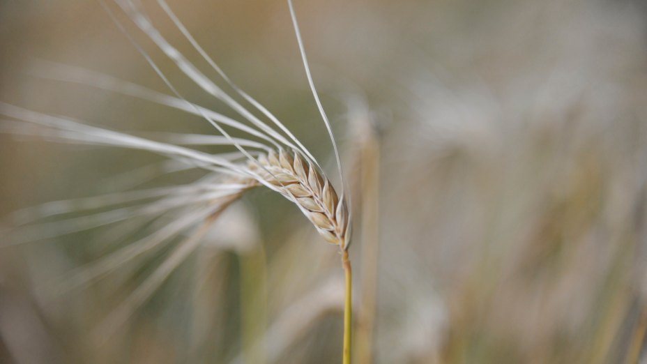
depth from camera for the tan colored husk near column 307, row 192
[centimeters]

26.1

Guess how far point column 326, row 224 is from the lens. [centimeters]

25.9

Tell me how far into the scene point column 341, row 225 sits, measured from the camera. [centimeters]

25.3

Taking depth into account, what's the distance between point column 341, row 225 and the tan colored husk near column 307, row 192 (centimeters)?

1.9

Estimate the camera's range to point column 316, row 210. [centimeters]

26.2

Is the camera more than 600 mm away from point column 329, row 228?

no

